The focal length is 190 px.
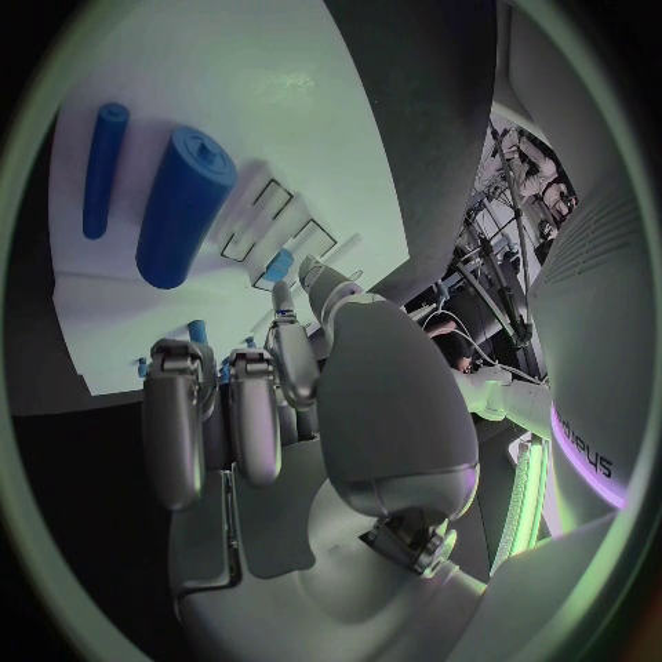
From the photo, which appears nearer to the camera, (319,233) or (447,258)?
(319,233)

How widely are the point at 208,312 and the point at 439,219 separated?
0.321m

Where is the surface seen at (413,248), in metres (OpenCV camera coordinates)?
(0.144, -0.108, 0.277)

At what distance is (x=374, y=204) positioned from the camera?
0.512ft

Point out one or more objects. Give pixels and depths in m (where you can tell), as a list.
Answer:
- thin blue peg (104, 167)
- thick blue cylinder (179, 206): 0.052 m

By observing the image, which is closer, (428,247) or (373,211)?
(373,211)

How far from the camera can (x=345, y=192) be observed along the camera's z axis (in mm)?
131

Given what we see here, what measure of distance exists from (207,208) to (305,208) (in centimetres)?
6.7

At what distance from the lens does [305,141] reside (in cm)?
8.6

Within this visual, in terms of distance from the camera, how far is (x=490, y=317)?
3.288 feet

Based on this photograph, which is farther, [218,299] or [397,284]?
[397,284]

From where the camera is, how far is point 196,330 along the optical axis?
14.1 centimetres

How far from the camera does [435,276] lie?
51.7cm

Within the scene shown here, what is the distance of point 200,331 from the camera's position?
143 mm

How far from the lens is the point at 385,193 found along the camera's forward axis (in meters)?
0.149

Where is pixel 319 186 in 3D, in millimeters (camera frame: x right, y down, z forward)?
(-5, -82, 117)

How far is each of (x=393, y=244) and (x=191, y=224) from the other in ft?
0.782

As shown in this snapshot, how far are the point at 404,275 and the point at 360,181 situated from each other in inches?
11.12
